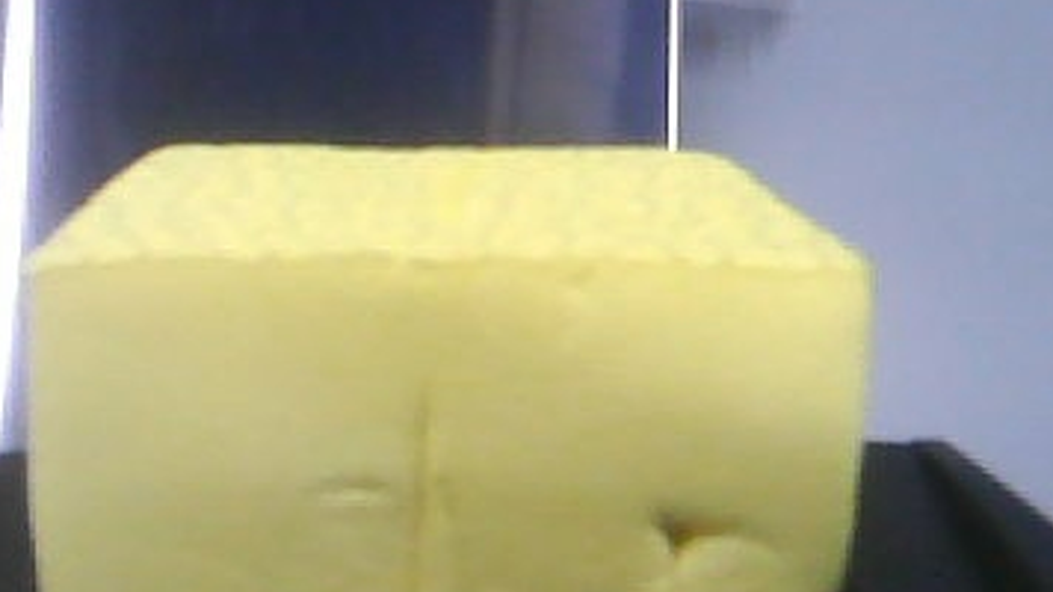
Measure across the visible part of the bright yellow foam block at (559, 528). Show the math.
Actual span ≈ 5.2 cm
Opposite edges: (36, 528), (847, 528)
Span in pixels = 847 − 36 = 811 px
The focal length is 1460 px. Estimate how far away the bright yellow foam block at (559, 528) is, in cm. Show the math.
Depth = focal length × actual span / span in pixels = 1460 × 5.2 / 811 = 9.4 cm
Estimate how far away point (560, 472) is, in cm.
9.3
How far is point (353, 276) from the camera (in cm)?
9.0
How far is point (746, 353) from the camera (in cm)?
9.2
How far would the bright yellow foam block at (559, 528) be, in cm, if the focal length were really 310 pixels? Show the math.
Depth = focal length × actual span / span in pixels = 310 × 5.2 / 811 = 2.0 cm
